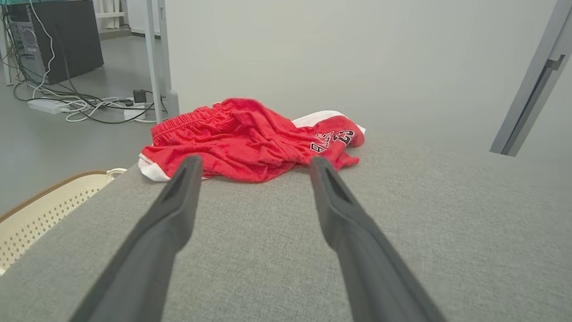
The camera's distance to the garment seen at (x=248, y=139) comes out to 39.5 cm.
From the viewpoint of this photo, the surface at (x=52, y=248) is 25.3 cm away.
In this image, the surface at (x=36, y=21) is behind the surface at (x=123, y=275) by roughly 135.8 cm.
distance from the garment seen at (x=248, y=139) to the surface at (x=123, y=275) is roughly 34.0 cm
